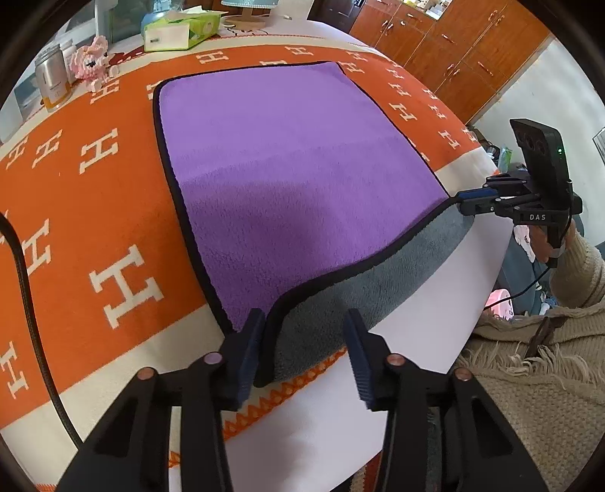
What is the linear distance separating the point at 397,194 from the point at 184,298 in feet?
0.70

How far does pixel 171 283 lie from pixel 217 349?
5.2cm

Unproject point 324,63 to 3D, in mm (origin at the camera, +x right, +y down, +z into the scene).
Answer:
(38, -314, 282)

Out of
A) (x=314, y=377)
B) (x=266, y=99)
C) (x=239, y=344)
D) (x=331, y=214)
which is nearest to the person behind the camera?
(x=239, y=344)

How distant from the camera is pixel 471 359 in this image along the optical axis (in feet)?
0.58

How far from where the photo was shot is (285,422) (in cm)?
12.5

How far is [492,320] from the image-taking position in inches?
8.19

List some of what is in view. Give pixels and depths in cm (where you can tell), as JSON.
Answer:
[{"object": "green tissue box", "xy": [177, 32]}, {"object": "purple towel", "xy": [287, 159], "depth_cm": 19.3}, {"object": "metal jar", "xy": [52, 83]}, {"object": "pink toy", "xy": [92, 63]}]

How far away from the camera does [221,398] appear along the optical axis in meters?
0.06

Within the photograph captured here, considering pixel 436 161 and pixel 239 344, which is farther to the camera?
pixel 436 161

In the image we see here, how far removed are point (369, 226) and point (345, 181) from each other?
0.05m

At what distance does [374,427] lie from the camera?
13.8cm

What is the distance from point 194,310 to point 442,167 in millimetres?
363

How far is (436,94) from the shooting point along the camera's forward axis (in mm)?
1280

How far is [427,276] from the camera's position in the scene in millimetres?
183

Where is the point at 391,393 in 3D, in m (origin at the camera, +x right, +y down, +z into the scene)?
(0.030, 0.046, 0.064)

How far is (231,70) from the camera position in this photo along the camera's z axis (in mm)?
228

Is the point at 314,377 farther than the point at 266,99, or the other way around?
the point at 266,99
